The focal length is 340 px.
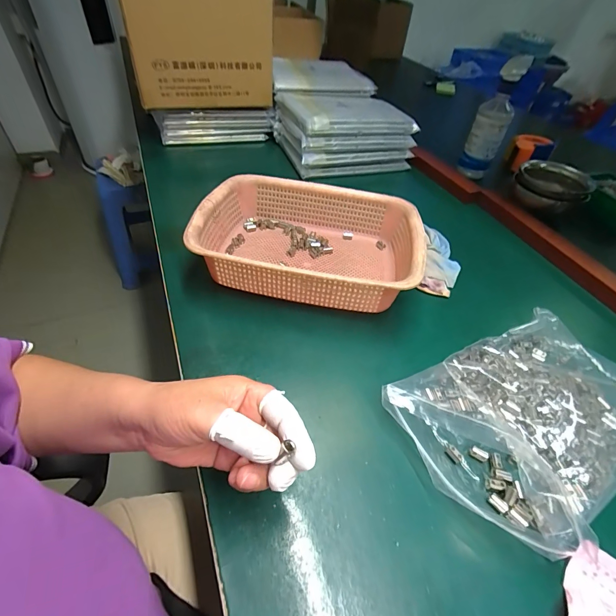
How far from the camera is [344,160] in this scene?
699mm

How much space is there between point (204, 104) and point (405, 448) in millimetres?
741

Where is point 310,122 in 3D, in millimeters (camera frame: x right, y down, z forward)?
(4, -349, 631)

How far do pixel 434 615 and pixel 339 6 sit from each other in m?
1.50

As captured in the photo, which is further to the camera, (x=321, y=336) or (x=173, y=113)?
(x=173, y=113)

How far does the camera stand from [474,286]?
20.42 inches

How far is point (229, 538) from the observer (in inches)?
10.25

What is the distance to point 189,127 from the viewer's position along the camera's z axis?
0.74m

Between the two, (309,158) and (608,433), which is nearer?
(608,433)

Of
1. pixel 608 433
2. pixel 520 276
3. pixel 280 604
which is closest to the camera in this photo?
pixel 280 604

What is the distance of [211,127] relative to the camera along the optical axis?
751 mm

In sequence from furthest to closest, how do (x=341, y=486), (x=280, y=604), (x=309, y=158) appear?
(x=309, y=158) > (x=341, y=486) > (x=280, y=604)

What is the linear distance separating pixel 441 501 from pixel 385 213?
39.0cm

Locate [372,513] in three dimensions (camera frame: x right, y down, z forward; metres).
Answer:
(0.054, 0.172, 0.284)

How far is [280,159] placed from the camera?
853mm

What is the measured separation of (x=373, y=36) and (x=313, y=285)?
1.38 meters

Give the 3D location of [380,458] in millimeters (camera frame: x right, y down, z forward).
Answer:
(67, 140, 313)

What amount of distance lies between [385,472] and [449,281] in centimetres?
30.5

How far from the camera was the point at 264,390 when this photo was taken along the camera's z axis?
243 millimetres

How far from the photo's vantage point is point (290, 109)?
2.415ft

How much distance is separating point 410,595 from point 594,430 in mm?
257

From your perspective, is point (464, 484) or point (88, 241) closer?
point (464, 484)

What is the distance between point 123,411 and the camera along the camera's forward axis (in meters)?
0.23
